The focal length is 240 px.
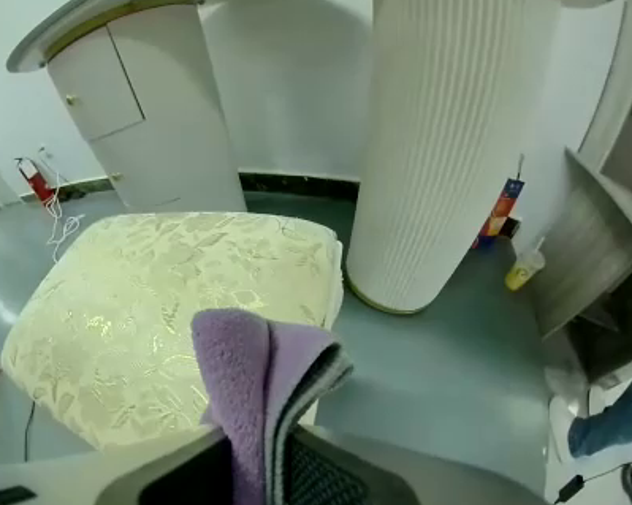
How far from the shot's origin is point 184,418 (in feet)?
0.324

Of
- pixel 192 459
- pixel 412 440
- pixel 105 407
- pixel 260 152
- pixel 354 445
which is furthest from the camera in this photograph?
pixel 260 152

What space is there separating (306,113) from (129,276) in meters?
0.844

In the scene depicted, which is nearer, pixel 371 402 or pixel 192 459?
pixel 192 459

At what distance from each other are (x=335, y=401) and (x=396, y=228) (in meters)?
0.396

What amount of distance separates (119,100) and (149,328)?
540 mm

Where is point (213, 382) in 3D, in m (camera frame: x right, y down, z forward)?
(-0.040, 0.052, 0.080)

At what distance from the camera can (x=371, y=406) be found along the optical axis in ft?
1.581

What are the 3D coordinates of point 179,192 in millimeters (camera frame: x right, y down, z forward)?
(-354, -177, 581)

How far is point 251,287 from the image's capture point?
0.168 m

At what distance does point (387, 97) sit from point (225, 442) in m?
0.467

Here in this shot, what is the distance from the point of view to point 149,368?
11.5cm

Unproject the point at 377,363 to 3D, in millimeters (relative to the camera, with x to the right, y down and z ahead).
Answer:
(162, 264, 554)

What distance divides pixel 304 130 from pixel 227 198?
39.5 cm

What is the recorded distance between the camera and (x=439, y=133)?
13.51 inches

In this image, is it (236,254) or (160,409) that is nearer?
(160,409)

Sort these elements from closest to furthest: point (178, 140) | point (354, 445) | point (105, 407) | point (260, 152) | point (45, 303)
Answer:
1. point (354, 445)
2. point (105, 407)
3. point (45, 303)
4. point (178, 140)
5. point (260, 152)

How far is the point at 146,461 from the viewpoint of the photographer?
42 millimetres

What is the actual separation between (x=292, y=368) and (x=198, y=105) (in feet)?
2.127

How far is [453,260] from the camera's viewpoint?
20.05 inches

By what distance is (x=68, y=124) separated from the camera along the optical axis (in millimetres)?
912

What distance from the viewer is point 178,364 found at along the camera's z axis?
0.120 metres

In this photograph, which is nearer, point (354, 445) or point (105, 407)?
point (354, 445)
